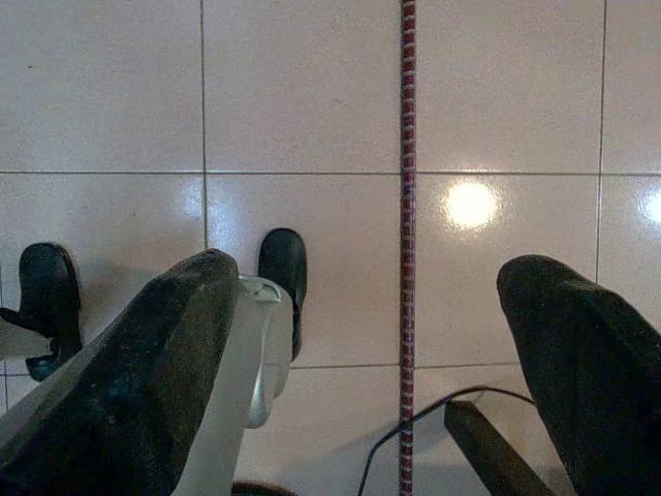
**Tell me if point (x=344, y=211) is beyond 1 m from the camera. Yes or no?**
no

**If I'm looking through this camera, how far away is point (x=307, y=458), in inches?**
Close to 26.0 in.

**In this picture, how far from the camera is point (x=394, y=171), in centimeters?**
Roughly 63.4 cm.

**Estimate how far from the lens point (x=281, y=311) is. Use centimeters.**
The camera is 34.7 cm from point (x=281, y=311).

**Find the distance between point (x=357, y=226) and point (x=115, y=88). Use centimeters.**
About 41.5 cm.

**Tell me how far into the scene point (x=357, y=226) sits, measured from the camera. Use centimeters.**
Roughly 64.3 cm from the viewpoint.

